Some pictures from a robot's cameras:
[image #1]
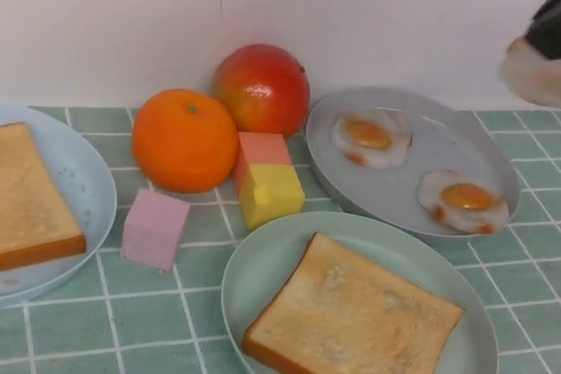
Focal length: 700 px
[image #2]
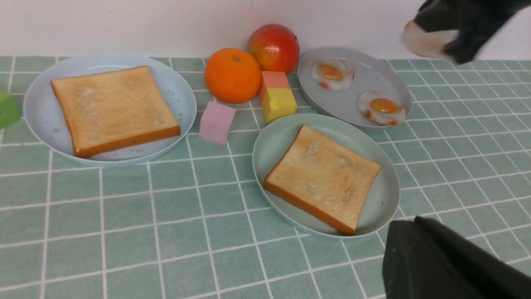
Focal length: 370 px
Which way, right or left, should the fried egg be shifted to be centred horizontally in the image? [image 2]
left
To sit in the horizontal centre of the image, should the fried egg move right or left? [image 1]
left
